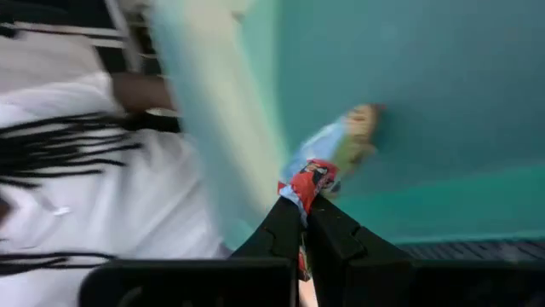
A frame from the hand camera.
depth reading for pixel (420, 175) (cm) = 14.8
the teal tray wall at pixel (442, 101) z distance from camera (cm) = 13.4
closer to camera (pixel (485, 73) vs pixel (289, 94)) = pixel (485, 73)
pixel (155, 251) depth (from camera) (cm) = 49.1
